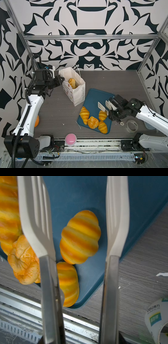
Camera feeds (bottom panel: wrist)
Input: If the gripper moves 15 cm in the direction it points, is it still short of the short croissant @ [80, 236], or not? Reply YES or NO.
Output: NO
